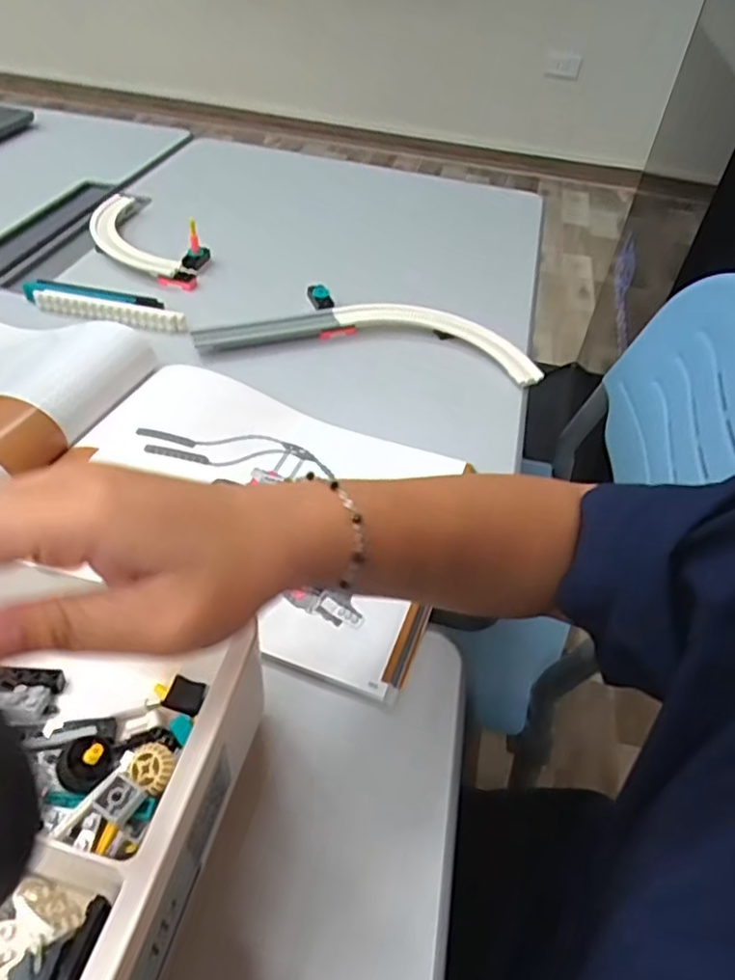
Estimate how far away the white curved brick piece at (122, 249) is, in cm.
65.3
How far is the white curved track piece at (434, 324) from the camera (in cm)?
56.6
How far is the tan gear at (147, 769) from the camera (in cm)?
27.6
